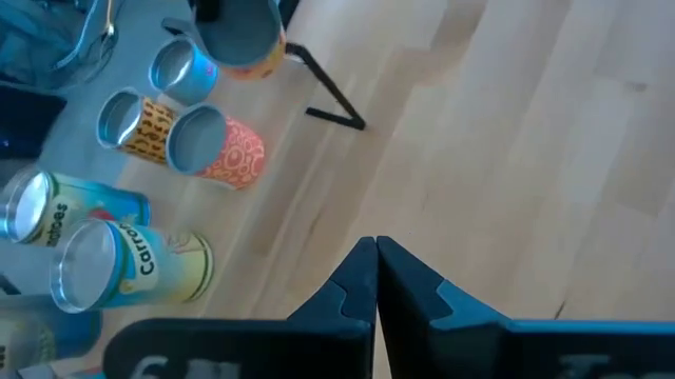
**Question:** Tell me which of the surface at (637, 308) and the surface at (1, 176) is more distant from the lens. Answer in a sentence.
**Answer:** The surface at (1, 176) lies farther out.

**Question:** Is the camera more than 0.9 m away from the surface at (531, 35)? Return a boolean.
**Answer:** False

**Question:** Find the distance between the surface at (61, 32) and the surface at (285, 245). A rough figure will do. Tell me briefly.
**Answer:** roughly 3.20 m

